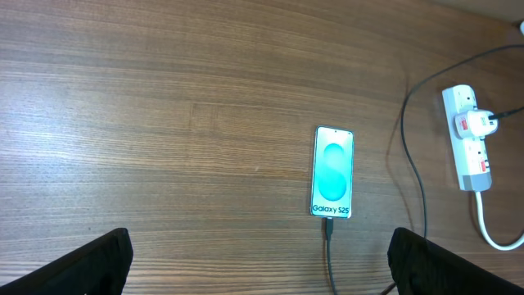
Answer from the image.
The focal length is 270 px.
> Depth to the phone, please. Measure in millimetres. Just the number.
432
> real length of the phone? Measure in millimetres. Just the number.
145
